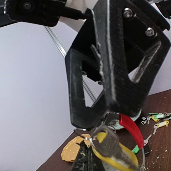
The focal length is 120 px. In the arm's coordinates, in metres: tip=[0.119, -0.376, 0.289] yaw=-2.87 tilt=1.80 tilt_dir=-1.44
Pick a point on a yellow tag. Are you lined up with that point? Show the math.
Yellow tag: at (123, 164)
Where the gripper would land, going straight down: (88, 150)
Offset right in the picture ≈ 0.022 m
Offset up in the picture ≈ -0.018 m
Picture right, in the arm's axes = (cos(yaw), sin(yaw)) = (cos(-2.87), sin(-2.87)) = (-0.963, -0.268)
Picture up, in the arm's axes = (-sin(yaw), cos(yaw)) = (0.268, -0.963)
Move = offset right × picture right + offset up × picture up = 0.022 × (-0.963, -0.268) + (-0.018) × (0.268, -0.963) = (-0.026, 0.011) m
Goal = tip + move = (0.119, -0.376) + (-0.026, 0.011) = (0.093, -0.365) m
Length of the move = √((-0.026)² + 0.011²) = 0.028 m
Lined up (within 0.02 m)? 0.028 ≥ 0.02, so no
